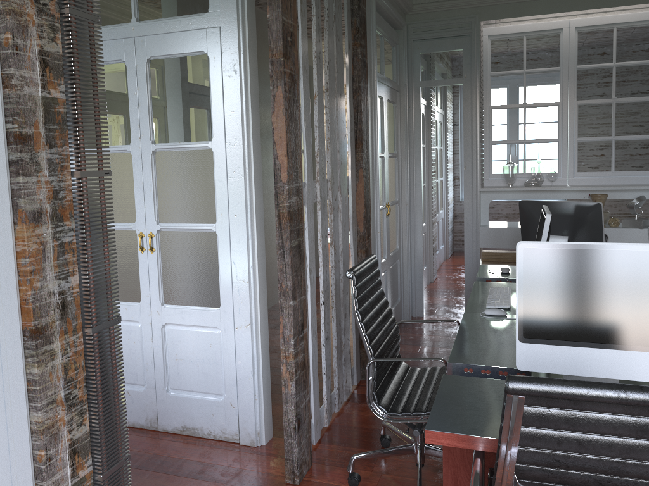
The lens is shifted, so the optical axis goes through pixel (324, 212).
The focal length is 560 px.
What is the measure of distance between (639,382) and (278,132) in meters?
1.66

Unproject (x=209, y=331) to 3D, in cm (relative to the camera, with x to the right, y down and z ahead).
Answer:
(-62, 65, 301)

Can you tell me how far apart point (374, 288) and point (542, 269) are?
40.1 inches

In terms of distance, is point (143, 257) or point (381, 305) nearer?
point (381, 305)

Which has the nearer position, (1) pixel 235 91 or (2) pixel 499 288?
(1) pixel 235 91

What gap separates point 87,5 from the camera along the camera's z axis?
1.42 meters

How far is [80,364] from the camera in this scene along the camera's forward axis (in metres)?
1.43

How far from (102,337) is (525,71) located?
4.65 metres

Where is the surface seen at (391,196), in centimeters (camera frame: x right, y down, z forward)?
(57, -13, 477)

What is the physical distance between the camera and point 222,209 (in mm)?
2901

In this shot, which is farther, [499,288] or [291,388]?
[499,288]

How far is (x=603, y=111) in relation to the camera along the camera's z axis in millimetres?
4944

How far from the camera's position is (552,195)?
4.99 meters

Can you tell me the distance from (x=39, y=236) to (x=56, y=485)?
0.60 meters

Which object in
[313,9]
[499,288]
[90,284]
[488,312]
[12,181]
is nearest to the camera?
[12,181]

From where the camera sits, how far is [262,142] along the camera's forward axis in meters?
5.62

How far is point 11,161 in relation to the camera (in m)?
1.26

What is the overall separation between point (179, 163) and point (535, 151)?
3489mm

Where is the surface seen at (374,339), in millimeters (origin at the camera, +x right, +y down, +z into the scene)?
(220, 565, 2476)

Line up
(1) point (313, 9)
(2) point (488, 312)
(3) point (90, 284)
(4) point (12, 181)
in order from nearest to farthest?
(4) point (12, 181) < (3) point (90, 284) < (2) point (488, 312) < (1) point (313, 9)

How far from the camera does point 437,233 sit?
7507mm

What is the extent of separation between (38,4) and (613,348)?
72.6 inches

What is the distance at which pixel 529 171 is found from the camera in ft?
17.0
